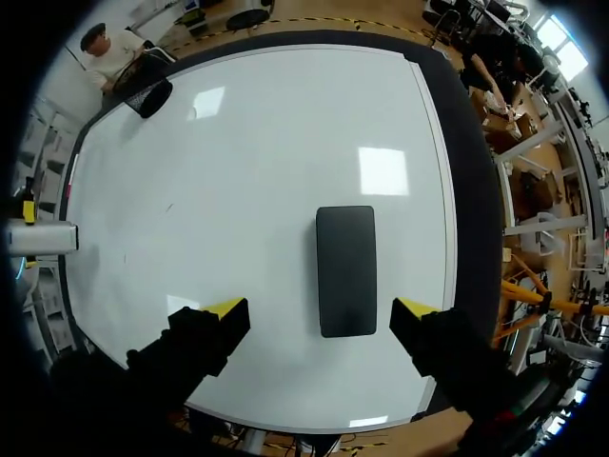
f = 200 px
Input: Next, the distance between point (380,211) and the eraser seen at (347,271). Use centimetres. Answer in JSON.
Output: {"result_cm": 7.8}
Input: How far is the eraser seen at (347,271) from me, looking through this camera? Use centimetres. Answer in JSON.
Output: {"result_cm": 15.3}
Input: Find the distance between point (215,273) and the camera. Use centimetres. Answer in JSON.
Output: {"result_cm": 19.4}
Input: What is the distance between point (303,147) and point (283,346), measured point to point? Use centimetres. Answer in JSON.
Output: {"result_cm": 21.5}
